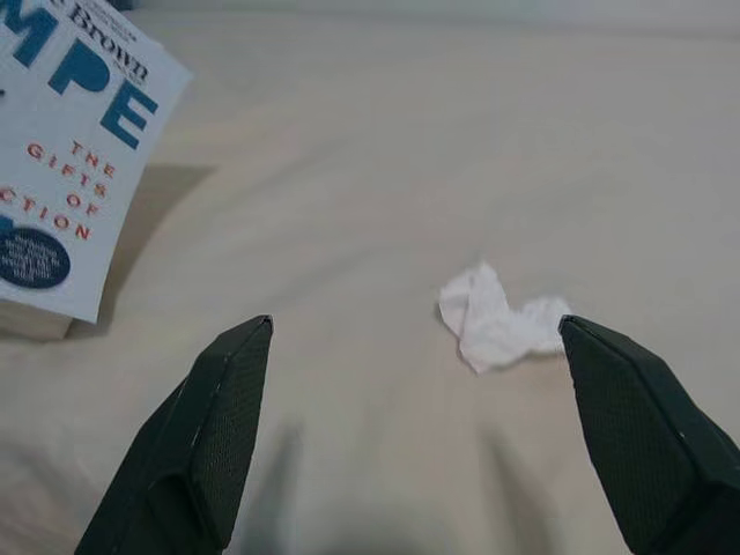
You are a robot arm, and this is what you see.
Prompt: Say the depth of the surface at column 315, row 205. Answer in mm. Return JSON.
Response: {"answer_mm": 343}

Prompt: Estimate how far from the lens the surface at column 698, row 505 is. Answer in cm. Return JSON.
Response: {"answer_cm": 6.5}

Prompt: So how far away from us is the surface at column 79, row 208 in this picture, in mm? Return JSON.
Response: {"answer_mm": 240}

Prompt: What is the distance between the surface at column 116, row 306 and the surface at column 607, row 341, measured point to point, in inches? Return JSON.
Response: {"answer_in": 9.9}

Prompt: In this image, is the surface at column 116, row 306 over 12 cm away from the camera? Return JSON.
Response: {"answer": true}

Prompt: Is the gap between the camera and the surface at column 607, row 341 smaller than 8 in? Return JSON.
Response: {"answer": true}

